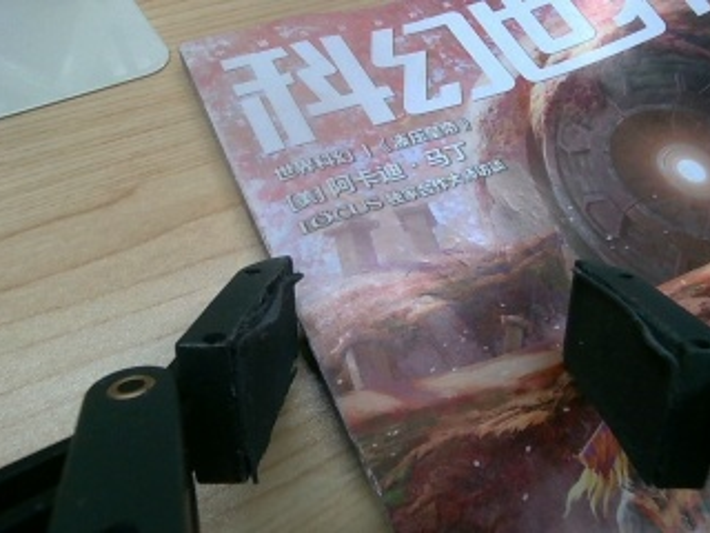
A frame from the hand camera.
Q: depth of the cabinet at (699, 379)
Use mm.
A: Can't see any cabinet
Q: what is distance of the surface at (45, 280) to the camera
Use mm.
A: 115 millimeters
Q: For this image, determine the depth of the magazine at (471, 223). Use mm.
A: 125 millimeters
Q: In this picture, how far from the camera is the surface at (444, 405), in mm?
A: 103 millimeters
